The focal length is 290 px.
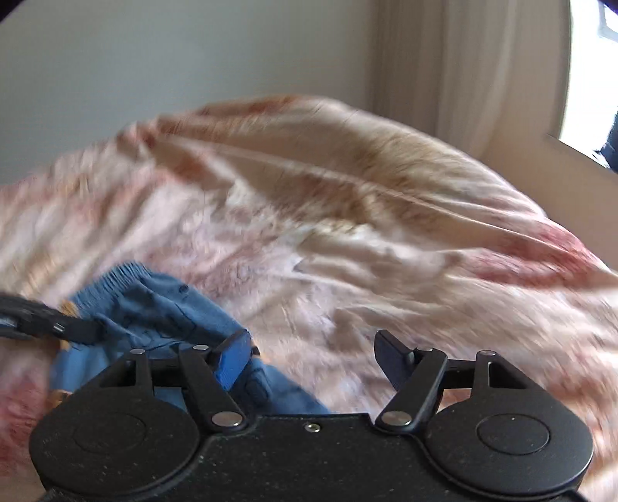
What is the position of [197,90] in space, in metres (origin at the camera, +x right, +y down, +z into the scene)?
(-0.691, -1.047, 1.399)

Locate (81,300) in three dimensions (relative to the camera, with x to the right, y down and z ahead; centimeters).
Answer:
(-18.1, 2.7, 17.1)

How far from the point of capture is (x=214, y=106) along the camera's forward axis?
0.614 metres

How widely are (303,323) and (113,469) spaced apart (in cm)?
17.6

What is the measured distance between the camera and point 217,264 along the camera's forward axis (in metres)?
0.255

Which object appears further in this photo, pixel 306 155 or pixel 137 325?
pixel 306 155

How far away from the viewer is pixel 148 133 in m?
0.599

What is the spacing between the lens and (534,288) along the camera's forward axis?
19.6cm

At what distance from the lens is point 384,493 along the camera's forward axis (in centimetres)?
3.8

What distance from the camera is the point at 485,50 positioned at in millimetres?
959

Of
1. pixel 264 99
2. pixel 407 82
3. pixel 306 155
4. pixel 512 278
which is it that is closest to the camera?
pixel 512 278

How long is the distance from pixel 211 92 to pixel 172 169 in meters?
1.384

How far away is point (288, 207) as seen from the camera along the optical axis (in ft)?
1.059

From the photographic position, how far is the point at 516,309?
18.0 cm

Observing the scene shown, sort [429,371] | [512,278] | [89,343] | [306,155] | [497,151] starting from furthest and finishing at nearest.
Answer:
[497,151]
[306,155]
[512,278]
[89,343]
[429,371]

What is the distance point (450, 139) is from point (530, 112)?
1.750ft

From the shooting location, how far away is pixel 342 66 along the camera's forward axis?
1.695 meters

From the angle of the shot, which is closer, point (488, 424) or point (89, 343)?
point (488, 424)

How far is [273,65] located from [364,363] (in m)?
1.910

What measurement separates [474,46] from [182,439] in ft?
5.808

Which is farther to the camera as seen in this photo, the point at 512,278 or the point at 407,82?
the point at 407,82

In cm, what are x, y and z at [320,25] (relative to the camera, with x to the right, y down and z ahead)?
(4.5, -160.7, 143.8)

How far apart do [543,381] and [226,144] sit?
0.531 metres
